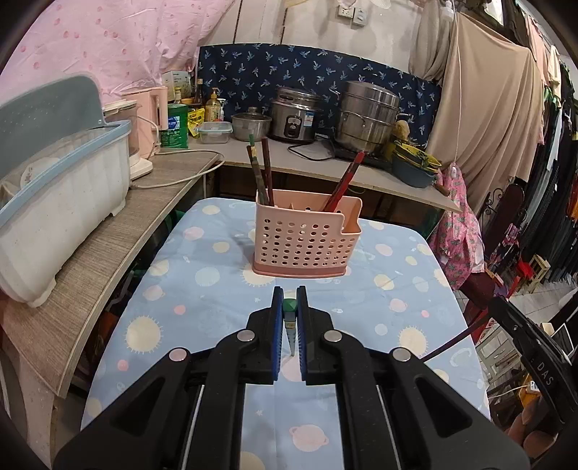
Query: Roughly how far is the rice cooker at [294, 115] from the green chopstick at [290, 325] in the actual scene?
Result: Somewhere around 0.974 m.
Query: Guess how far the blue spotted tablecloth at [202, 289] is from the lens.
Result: It's about 0.358 m away.
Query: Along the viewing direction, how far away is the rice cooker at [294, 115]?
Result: Around 0.898 m.
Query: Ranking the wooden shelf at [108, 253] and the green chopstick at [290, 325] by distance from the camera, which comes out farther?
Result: The wooden shelf, by depth.
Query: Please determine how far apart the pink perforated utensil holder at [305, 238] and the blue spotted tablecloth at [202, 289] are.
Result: The distance is about 0.199 m.
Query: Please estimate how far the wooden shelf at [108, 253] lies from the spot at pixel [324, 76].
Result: My estimate is 1.240 m.
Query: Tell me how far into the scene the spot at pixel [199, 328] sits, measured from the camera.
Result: 0.301 m.
